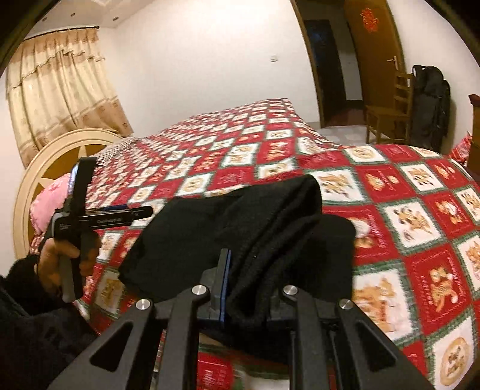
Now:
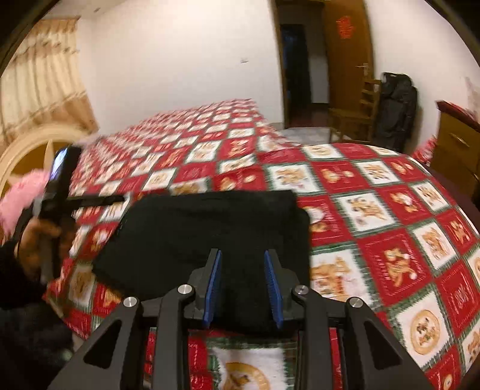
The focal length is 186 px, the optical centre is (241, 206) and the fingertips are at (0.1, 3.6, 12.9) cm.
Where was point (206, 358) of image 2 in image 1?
[231, 378]
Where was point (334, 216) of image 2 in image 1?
[380, 230]
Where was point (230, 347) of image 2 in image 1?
[259, 376]
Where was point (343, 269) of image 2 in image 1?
[388, 292]
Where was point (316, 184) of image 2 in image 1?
[361, 192]
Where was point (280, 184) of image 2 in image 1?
[323, 191]
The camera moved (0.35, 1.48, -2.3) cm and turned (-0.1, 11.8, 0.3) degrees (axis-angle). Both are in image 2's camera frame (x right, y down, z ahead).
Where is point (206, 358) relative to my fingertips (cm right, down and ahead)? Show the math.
Match in image 1: (231, 378)
Lens distortion: too large to triangulate
Depth: about 13.7 cm
Right of the camera: about -3.5 cm
Down from the camera: about 15.2 cm
From the fingertips = (right, down, depth) - fingertips = (-3.5, 15.2, 13.7) - (0.1, 3.6, 12.9) = (-3.6, 11.6, 0.8) cm
Between the fingers? no
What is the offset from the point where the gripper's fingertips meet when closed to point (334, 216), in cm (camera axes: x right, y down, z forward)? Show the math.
Match in image 1: (380, 230)
Lens distortion: too large to triangulate
Depth: about 24.3 cm
Right of the camera: about 13.4 cm
Down from the camera: about 1.5 cm
From the fingertips = (right, down, depth) - fingertips = (13.4, 1.5, 24.3) - (0.1, 3.6, 12.9) = (13.3, -2.1, 11.4) cm
Between the fingers? no
